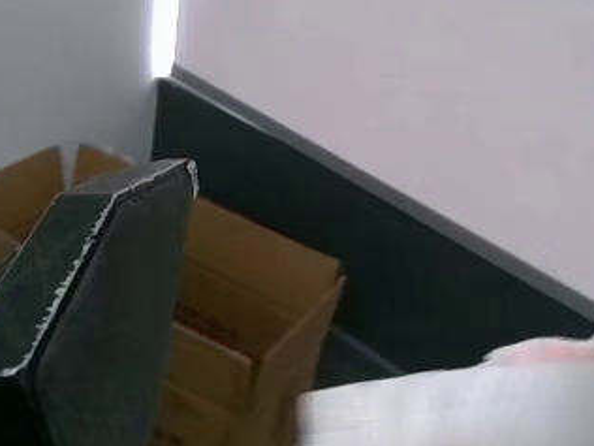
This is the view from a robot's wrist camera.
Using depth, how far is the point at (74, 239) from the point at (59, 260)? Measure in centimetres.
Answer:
0.3 centimetres
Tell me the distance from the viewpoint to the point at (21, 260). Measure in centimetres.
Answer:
7.3 centimetres
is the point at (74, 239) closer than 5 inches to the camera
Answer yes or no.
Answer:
yes
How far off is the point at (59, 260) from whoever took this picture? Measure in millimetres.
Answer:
72 millimetres
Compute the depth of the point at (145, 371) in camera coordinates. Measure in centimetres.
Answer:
8.5 centimetres
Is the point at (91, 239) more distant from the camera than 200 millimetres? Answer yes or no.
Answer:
no
